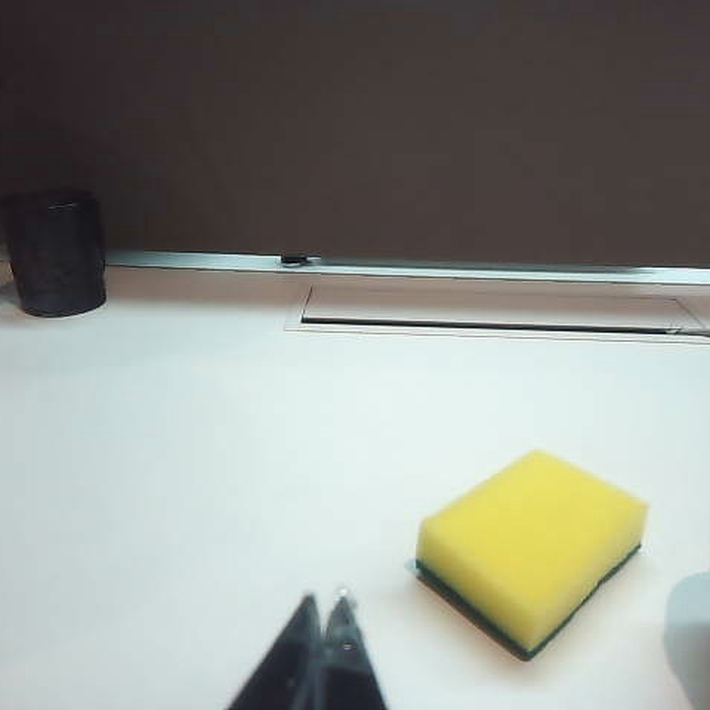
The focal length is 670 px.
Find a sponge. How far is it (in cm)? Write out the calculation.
Position in the image: (519, 550)
Edge pixels: (476, 487), (590, 595)
Size in the image = √((590 - 476)² + (595 - 487)²) = 157 px
Physical size ≈ 7.2 cm
Depth = focal length × physical size / size in the image = 670 × 7.2 / 157 = 30.7 cm
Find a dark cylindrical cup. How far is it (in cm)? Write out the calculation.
Position in the image: (52, 225)
Edge pixels: (46, 192), (63, 315)
Size in the image = √((63 - 46)² + (315 - 192)²) = 124 px
Physical size ≈ 11.0 cm
Depth = focal length × physical size / size in the image = 670 × 11.0 / 124 = 59.4 cm
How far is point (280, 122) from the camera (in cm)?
66.0
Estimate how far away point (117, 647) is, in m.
0.289
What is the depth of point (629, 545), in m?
0.332
